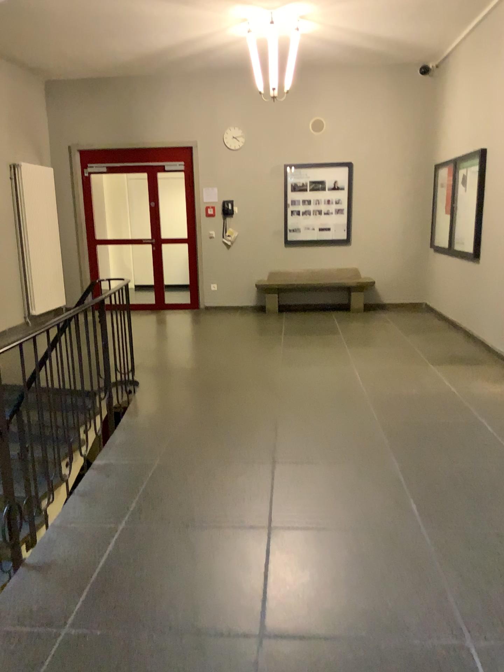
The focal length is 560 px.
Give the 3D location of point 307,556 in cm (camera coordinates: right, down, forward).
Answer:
(24, 96, 234)

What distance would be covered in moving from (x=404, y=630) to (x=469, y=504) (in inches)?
39.4

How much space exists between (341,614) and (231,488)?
105 centimetres

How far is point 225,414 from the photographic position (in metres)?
4.02

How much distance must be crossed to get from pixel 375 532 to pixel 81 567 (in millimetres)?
1281

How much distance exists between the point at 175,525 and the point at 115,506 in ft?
1.24

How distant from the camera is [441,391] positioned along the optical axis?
445 centimetres

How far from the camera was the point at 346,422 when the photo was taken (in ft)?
12.6

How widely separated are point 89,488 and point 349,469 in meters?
1.43

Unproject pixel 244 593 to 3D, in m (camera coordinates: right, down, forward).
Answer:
(-0.03, 1.01, 2.12)

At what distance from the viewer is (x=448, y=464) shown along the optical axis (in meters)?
3.16

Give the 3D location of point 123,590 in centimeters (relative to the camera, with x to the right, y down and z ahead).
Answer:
(-49, 101, 215)

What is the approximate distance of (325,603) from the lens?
2053mm

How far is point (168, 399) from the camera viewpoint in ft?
14.4

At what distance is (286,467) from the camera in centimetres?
317

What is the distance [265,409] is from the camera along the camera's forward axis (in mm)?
4113

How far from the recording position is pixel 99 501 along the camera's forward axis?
9.34 ft
